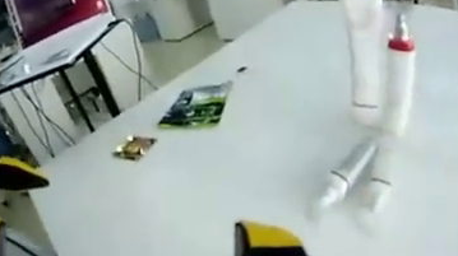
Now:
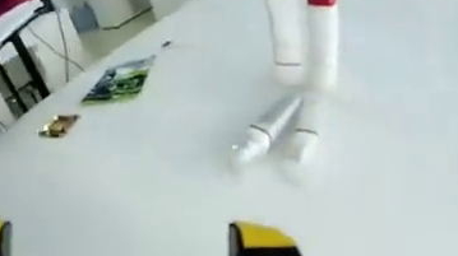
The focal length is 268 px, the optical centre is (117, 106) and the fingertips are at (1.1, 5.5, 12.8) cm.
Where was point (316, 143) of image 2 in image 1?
[390, 192]
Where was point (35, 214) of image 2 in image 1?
[106, 237]
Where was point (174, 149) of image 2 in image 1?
[254, 186]
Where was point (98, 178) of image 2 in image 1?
[176, 209]
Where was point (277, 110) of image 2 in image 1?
[355, 156]
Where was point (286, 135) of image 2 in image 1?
[362, 183]
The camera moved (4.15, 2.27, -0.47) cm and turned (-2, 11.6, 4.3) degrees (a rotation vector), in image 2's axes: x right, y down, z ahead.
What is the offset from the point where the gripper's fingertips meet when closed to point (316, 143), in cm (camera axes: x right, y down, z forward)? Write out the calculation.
Match in image 1: (390, 192)
Lens distortion: too large to triangulate
Depth ≈ 20.5 cm
Right of the camera ≈ 19.3 cm
Down from the camera ≈ 3.6 cm
From the fingertips = (right, down, depth) − fingertips = (19.3, 3.6, 20.5) − (1.1, 5.5, 12.8) = (18.2, -1.9, 7.7) cm
Would the fingertips close on that exact spot? no
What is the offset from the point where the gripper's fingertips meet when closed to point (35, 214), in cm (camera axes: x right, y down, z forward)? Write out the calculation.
Match in image 1: (106, 237)
Lens distortion: too large to triangulate
Depth ≈ 29.7 cm
Right of the camera ≈ -10.1 cm
Down from the camera ≈ 13.3 cm
From the fingertips = (right, down, depth) − fingertips = (-10.1, 13.3, 29.7) − (1.1, 5.5, 12.8) = (-11.2, 7.8, 16.9) cm
Would the fingertips close on that exact spot? no
